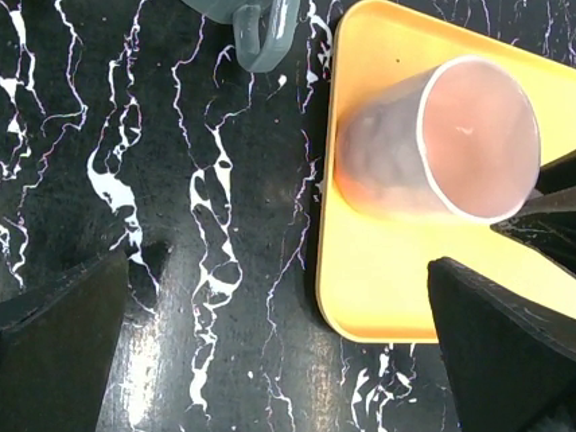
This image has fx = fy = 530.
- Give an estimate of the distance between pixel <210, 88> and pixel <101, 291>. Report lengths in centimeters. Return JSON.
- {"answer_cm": 19.7}
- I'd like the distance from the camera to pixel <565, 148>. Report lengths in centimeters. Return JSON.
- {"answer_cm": 43.0}
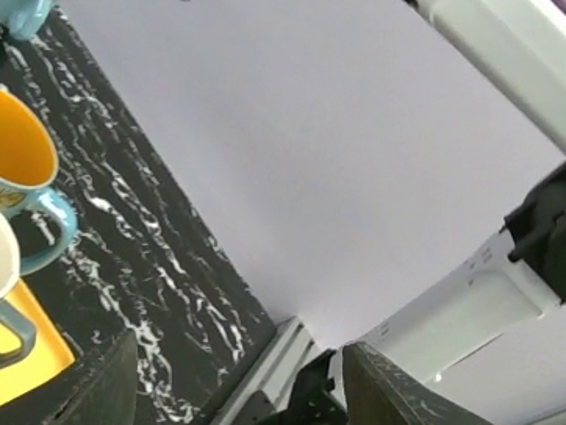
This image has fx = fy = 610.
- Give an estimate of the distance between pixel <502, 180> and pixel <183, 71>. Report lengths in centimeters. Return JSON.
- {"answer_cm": 44.2}
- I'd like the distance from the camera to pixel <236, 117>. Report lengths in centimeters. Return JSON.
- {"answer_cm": 84.6}
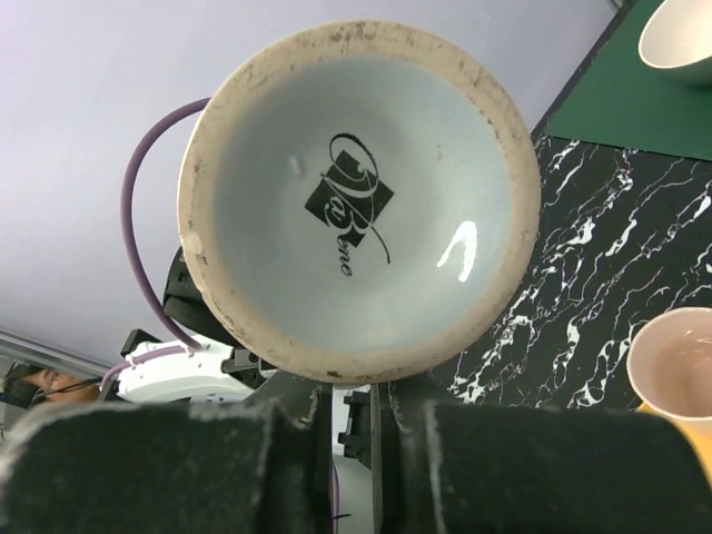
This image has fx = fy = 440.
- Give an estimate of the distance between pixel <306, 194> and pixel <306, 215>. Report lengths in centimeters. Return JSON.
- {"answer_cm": 0.5}
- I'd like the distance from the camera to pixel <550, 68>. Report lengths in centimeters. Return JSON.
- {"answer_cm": 75.8}
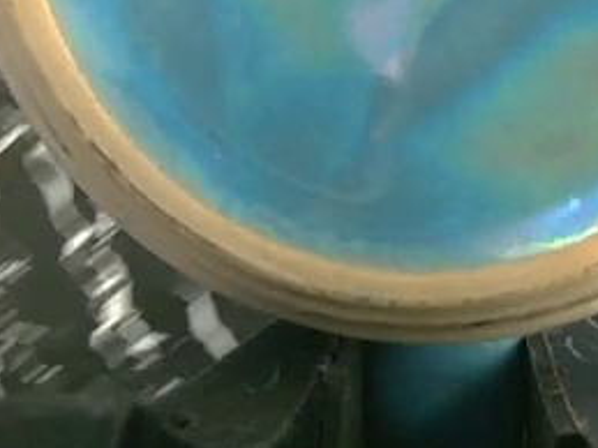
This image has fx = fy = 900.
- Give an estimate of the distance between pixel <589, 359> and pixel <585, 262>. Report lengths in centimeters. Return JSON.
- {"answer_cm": 1.5}
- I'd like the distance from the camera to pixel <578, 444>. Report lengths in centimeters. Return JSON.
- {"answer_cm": 6.8}
